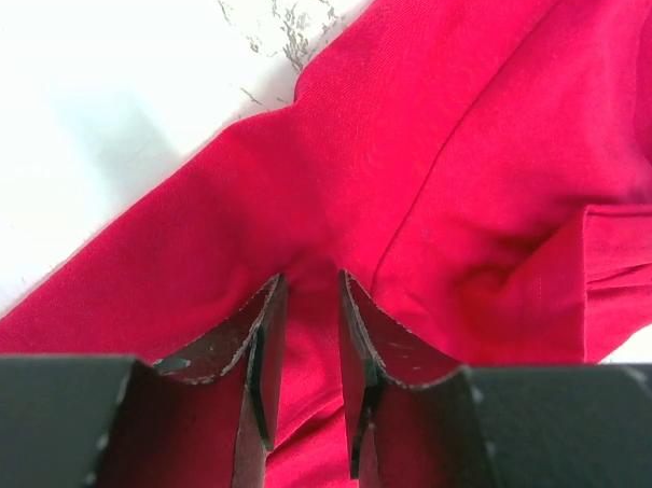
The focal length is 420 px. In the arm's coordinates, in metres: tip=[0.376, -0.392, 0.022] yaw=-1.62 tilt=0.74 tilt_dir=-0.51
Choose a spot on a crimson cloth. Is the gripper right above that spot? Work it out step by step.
Crimson cloth: pixel (457, 158)
Going straight down, the gripper lands at: (307, 281)
Error right in the picture ≈ 0.059 m
Error up in the picture ≈ 0.042 m
Picture right, in the arm's axes = (cos(yaw), sin(yaw)) = (cos(-1.62), sin(-1.62)) = (-0.049, -0.999)
Picture up, in the arm's axes = (-sin(yaw), cos(yaw)) = (0.999, -0.049)
Move = error right × picture right + error up × picture up = 0.059 × (-0.049, -0.999) + 0.042 × (0.999, -0.049) = (0.039, -0.061) m
Target = tip + move = (0.376, -0.392) + (0.039, -0.061) = (0.415, -0.453) m
Length of the move = √(0.039² + (-0.061)²) = 0.072 m
Lined up (within 0.02 m)? 0.072 ≥ 0.02, so no
